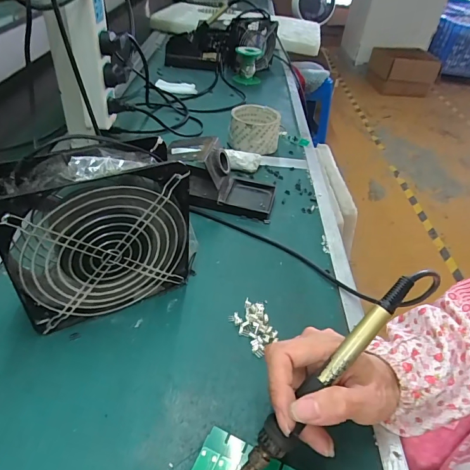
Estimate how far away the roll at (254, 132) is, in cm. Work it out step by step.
Edge pixels: (229, 129), (279, 129)
True size ≈ 8.7 cm
Apparent size = 279 - 229 = 50 px
Focal length ≈ 360 px
Distance from the camera = focal length · true size / apparent size = 360 · 8.7 / 50 = 62.6 cm
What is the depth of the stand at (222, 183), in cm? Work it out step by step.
Edge pixels: (170, 143), (268, 219)
True size ≈ 17.0 cm
Apparent size = √((268 - 170)² + (219 - 143)²) = 124 px
Distance from the camera = focal length · true size / apparent size = 360 · 17.0 / 124 = 49.4 cm
